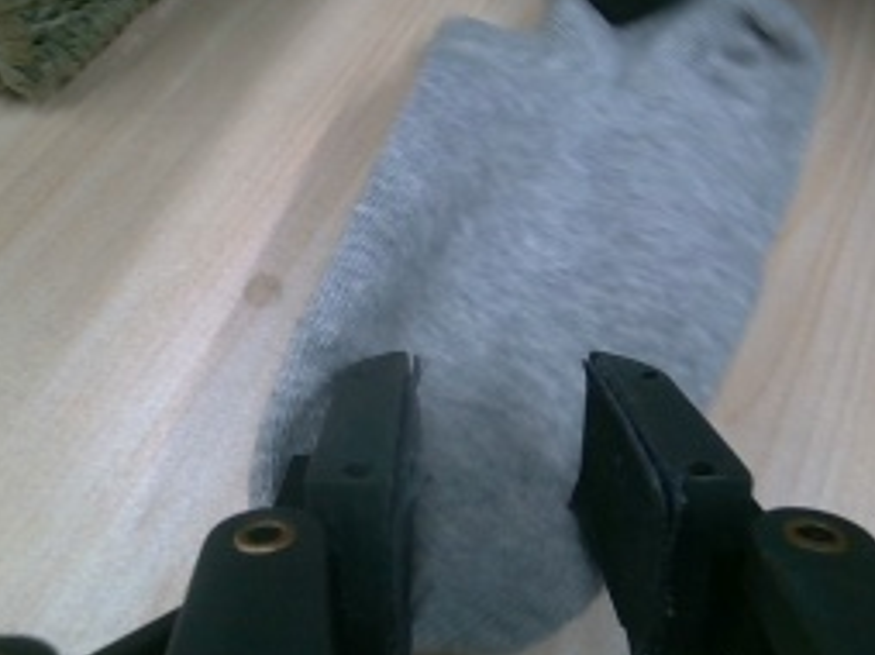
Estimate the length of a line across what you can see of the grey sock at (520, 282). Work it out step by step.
True span ≈ 6.0 cm
Opposite edges: (359, 206), (718, 376)
Apparent span = sqrt((718 - 359)^2 + (376 - 206)^2) = 397 px
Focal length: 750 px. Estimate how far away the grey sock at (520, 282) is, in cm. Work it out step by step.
Depth = focal length * true span / apparent span = 750 * 6.0 / 397 = 11.3 cm
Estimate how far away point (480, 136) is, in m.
0.125
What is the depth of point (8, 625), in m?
0.094
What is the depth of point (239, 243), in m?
0.125
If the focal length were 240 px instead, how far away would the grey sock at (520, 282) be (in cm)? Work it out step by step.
Depth = focal length * true span / apparent span = 240 * 6.0 / 397 = 3.6 cm
